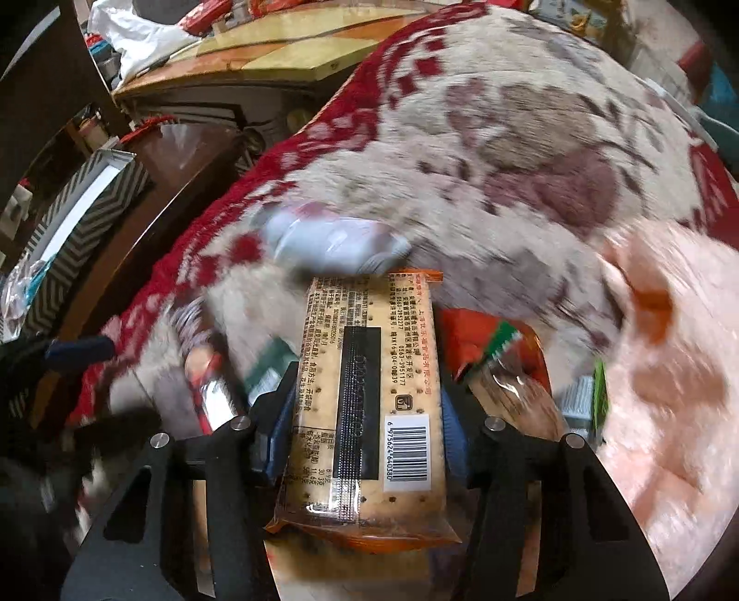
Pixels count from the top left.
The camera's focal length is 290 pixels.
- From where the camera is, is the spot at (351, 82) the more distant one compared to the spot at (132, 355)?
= yes
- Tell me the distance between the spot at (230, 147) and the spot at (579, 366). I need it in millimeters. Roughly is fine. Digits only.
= 335
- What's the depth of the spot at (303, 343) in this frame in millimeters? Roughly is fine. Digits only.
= 105
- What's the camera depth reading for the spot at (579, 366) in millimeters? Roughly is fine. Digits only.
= 140
